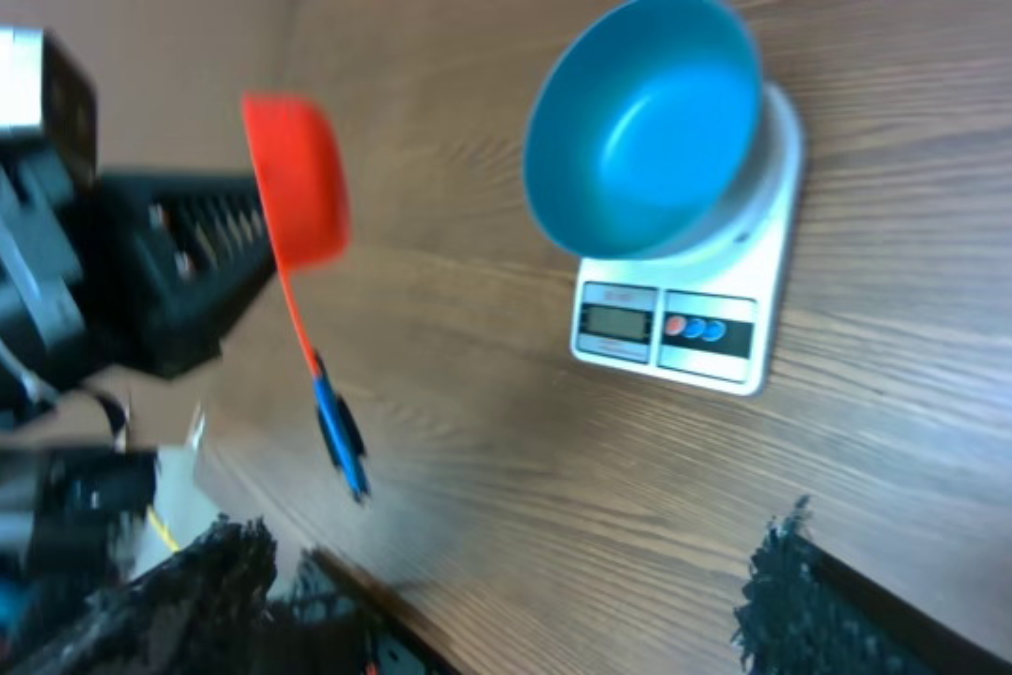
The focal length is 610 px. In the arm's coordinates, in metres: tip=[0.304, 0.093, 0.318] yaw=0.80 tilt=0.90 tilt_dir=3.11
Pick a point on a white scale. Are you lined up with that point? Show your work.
White scale: pixel (675, 315)
Spot straight below the gripper: (894, 482)
Offset right in the image ≈ -0.121 m
Offset up in the image ≈ 0.110 m
Image right, in the arm's axes = (cos(yaw), sin(yaw)) = (cos(0.80), sin(0.80)) = (0.697, 0.717)
Image up, in the arm's axes = (-sin(yaw), cos(yaw)) = (-0.717, 0.697)
Move = offset right × image right + offset up × image up = -0.121 × (0.697, 0.717) + 0.110 × (-0.717, 0.697) = (-0.163, -0.010) m
Goal = tip + move = (0.304, 0.093) + (-0.163, -0.010) = (0.141, 0.083) m
Length of the move = √((-0.163)² + (-0.010)²) = 0.163 m
Lined up (within 0.02 m)? 0.163 ≥ 0.02, so no
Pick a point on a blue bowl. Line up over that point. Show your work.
Blue bowl: pixel (645, 115)
Spot straight below the gripper: (894, 482)
Offset right in the image ≈ -0.126 m
Offset up in the image ≈ 0.256 m
Image right, in the arm's axes = (cos(yaw), sin(yaw)) = (cos(0.80), sin(0.80)) = (0.697, 0.717)
Image up, in the arm's axes = (-sin(yaw), cos(yaw)) = (-0.717, 0.697)
Move = offset right × image right + offset up × image up = -0.126 × (0.697, 0.717) + 0.256 × (-0.717, 0.697) = (-0.271, 0.088) m
Goal = tip + move = (0.304, 0.093) + (-0.271, 0.088) = (0.033, 0.181) m
Length of the move = √((-0.271)² + 0.088²) = 0.285 m
Lined up to begin with (within 0.02 m)? 0.285 ≥ 0.02, so no
